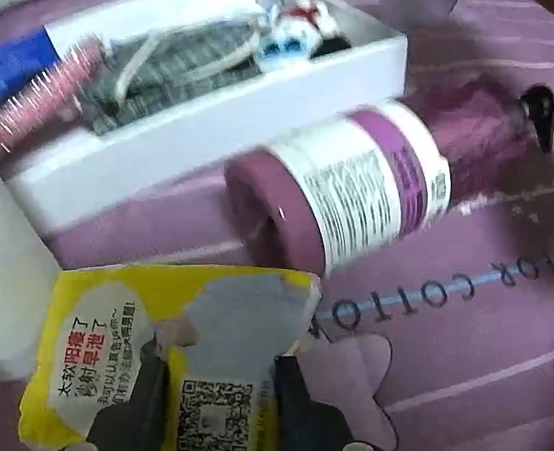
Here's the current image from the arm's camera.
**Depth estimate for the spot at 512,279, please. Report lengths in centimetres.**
18 cm

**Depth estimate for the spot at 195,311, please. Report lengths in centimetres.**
13 cm

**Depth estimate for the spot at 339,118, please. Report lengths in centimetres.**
16 cm

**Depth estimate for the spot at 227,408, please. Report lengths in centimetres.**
11 cm

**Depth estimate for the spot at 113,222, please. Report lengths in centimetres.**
21 cm

